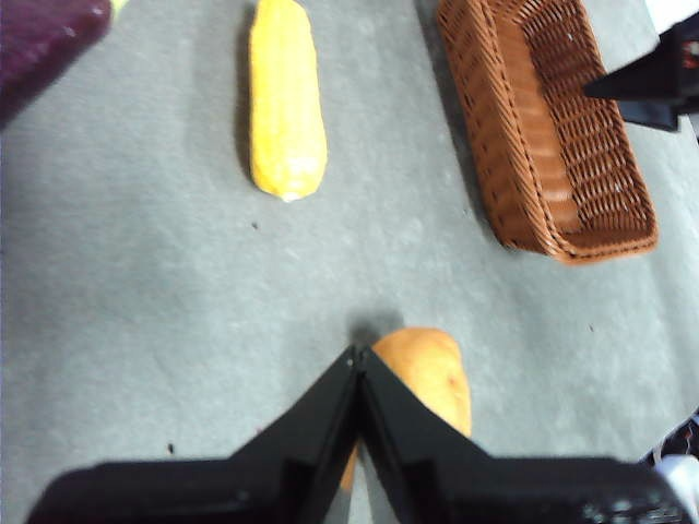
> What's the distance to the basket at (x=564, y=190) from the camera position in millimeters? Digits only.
488
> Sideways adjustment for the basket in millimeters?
right: 202
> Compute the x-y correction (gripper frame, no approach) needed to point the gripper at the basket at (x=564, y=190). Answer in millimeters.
right: 202, down: 33
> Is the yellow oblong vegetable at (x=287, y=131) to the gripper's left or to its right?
left
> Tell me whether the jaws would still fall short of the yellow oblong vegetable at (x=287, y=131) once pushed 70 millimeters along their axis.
yes
